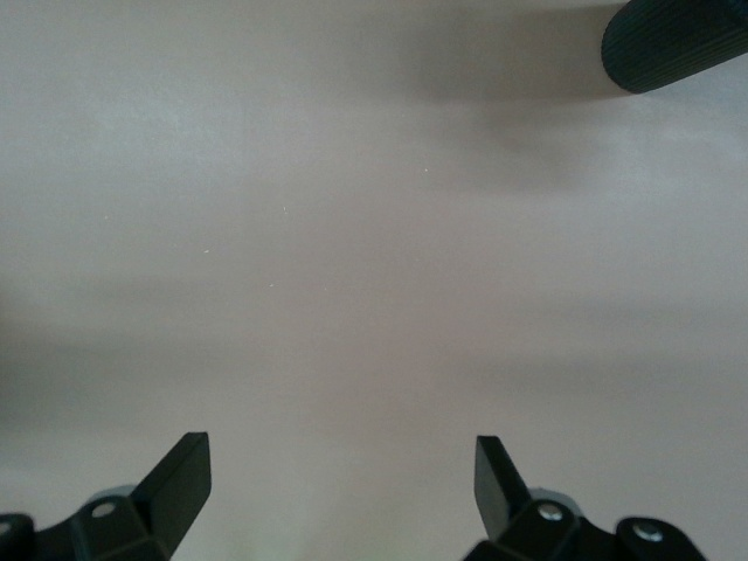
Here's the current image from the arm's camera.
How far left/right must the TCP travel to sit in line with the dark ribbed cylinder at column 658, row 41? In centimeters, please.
right by 25.0

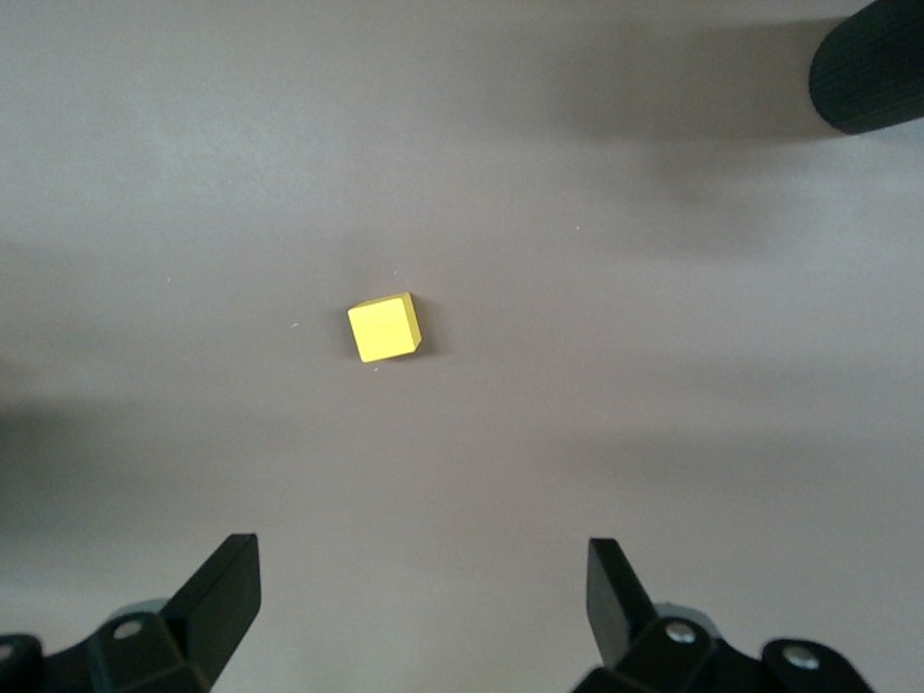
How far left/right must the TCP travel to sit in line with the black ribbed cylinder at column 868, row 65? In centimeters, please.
right by 29.4

